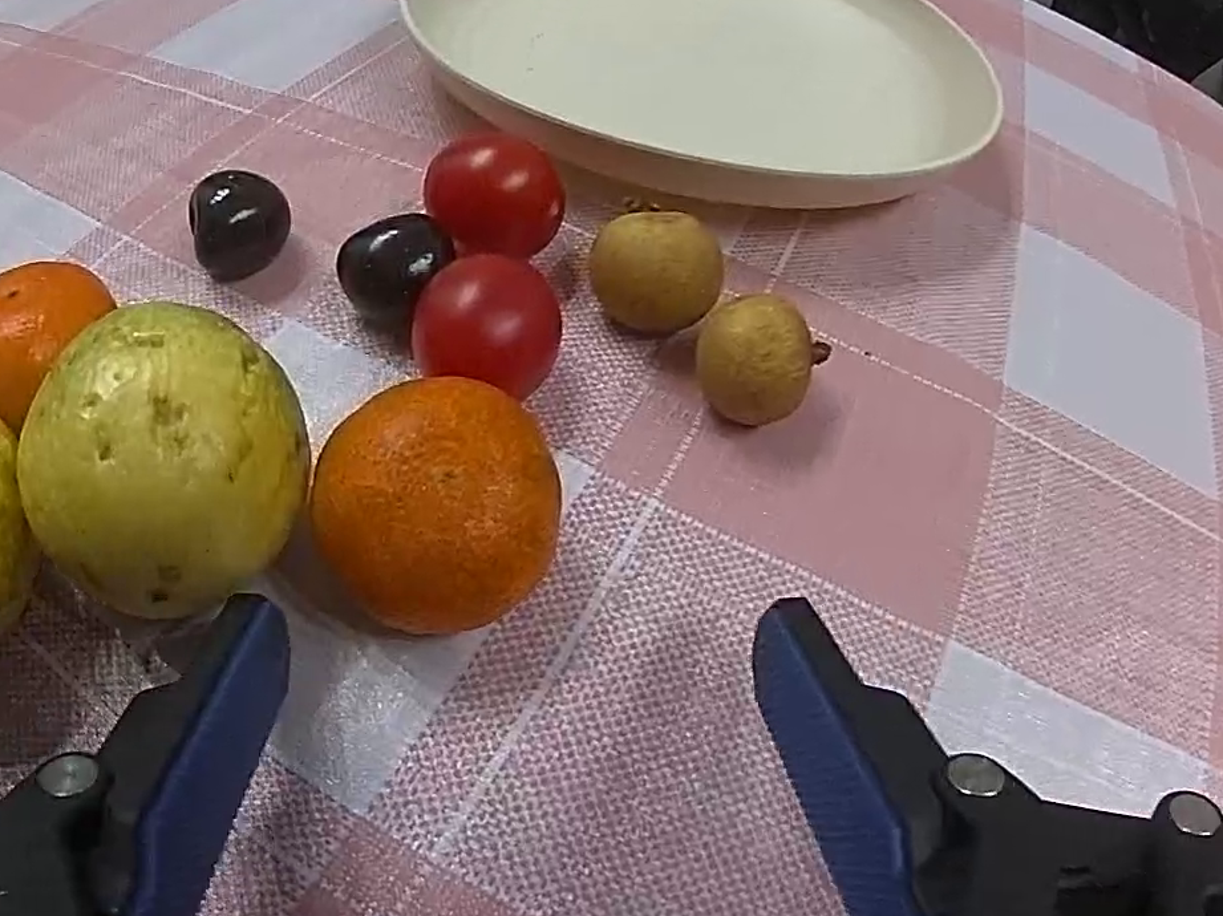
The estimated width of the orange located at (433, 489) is 0.036 meters.
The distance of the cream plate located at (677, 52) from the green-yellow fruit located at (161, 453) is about 0.214 meters.
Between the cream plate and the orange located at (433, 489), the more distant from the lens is the cream plate.
